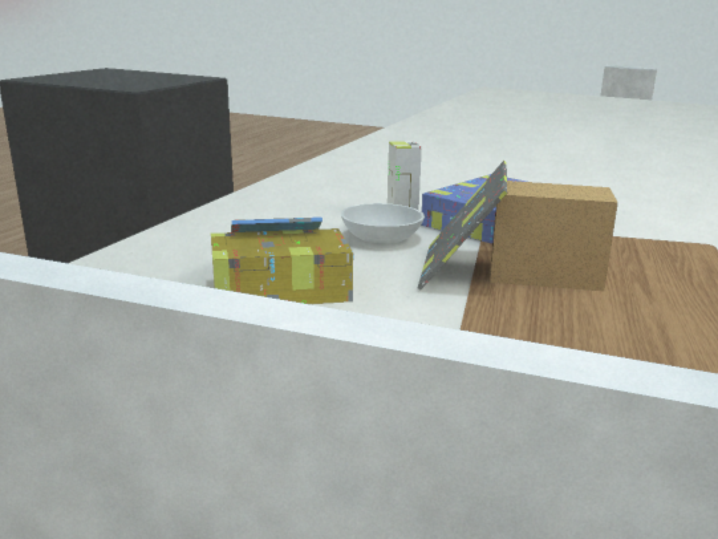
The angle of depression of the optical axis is 20 deg.
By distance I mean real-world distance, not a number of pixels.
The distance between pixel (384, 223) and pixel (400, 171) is 7 cm.
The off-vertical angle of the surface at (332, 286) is 0 deg.
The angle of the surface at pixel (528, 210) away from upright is 0 deg.
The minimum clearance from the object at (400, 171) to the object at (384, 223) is 2 cm.
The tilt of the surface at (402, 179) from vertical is 0 deg.
